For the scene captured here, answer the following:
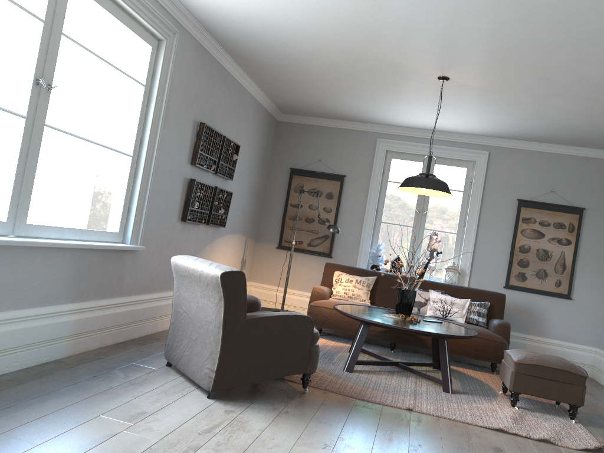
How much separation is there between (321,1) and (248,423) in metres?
2.85

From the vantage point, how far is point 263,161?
23.1 feet

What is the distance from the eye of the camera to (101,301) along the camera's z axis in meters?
3.86

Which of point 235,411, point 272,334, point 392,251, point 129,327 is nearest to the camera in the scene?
point 235,411

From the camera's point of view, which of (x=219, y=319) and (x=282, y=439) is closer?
(x=282, y=439)

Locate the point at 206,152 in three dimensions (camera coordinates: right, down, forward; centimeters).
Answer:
(-93, -69, 512)

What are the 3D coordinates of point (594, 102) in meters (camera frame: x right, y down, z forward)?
(2.69, -1.11, 4.81)

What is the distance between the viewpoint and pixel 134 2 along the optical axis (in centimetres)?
367

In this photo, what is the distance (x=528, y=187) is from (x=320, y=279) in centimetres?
291

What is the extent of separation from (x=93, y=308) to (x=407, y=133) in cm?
467

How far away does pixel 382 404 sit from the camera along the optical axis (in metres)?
3.64

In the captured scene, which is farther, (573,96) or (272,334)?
(573,96)

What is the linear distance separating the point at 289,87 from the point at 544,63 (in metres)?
2.78

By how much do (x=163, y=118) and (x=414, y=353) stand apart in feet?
11.9

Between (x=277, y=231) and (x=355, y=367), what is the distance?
302cm

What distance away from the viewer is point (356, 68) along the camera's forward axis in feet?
16.3

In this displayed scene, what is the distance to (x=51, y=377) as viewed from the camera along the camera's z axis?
307cm

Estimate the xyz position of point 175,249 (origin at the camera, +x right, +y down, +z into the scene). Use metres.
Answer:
(-1.19, 0.25, 4.93)

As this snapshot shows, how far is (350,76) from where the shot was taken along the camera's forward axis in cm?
524

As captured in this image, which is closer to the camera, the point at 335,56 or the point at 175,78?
the point at 175,78

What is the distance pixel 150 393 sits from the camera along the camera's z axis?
10.1 ft

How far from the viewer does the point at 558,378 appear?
399 cm

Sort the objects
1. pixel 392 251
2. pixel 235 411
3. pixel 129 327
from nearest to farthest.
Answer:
1. pixel 235 411
2. pixel 129 327
3. pixel 392 251
